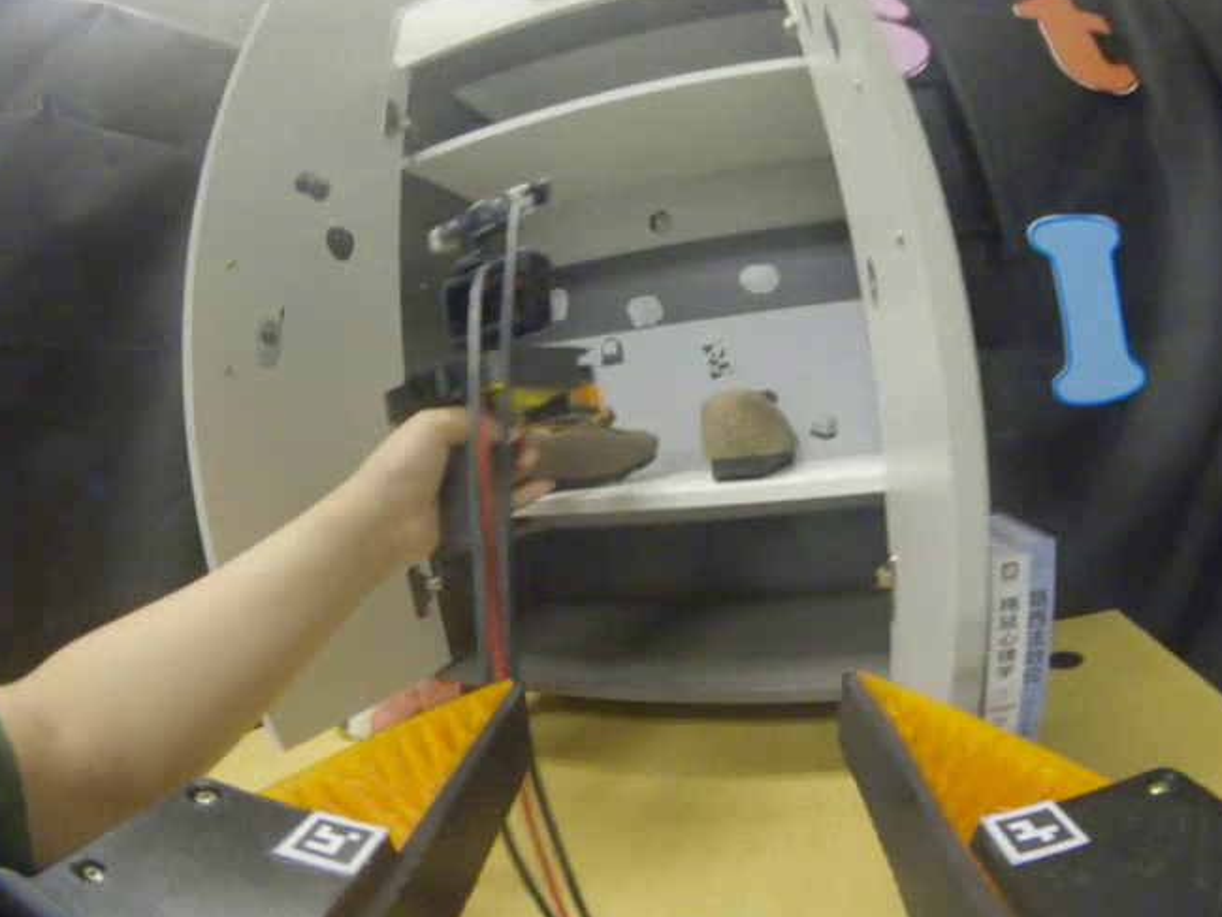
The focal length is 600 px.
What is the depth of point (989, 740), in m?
0.102
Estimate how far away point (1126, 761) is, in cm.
40.6
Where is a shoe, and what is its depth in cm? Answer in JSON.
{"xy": [746, 432], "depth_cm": 55.1}
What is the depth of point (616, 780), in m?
0.568
